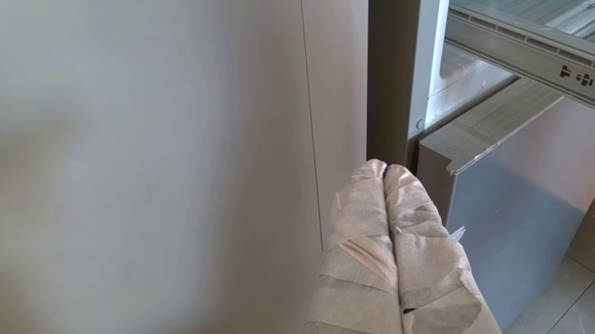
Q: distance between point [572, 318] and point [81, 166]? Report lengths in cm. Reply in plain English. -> Straight line: 122.4 cm.
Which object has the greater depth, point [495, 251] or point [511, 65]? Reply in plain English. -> The farther one is point [495, 251].
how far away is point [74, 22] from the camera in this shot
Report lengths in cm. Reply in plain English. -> About 23.8 cm from the camera.
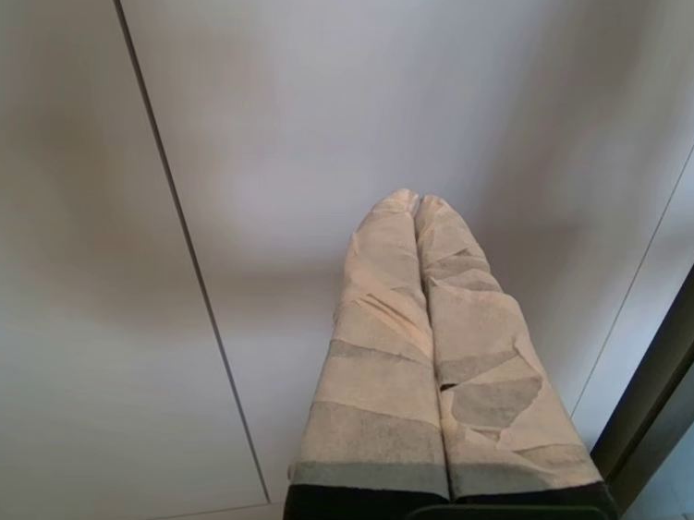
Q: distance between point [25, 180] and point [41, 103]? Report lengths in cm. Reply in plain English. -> Straight line: 7.1 cm.
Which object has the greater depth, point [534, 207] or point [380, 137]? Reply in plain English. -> The farther one is point [534, 207].
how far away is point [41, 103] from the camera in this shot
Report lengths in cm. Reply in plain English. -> About 41.0 cm from the camera.
